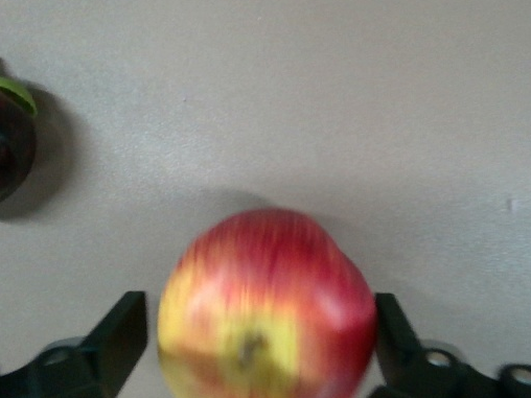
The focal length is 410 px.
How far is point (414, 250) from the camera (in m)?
0.180
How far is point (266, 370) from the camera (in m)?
0.110
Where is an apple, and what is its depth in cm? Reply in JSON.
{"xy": [267, 322], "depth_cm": 11.0}
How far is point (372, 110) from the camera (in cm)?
18.3
